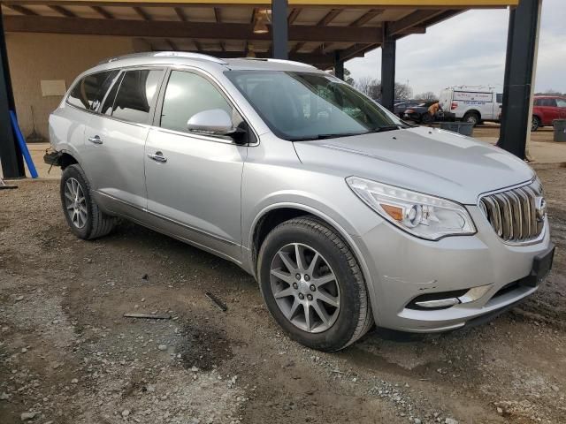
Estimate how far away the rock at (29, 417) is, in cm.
231.1
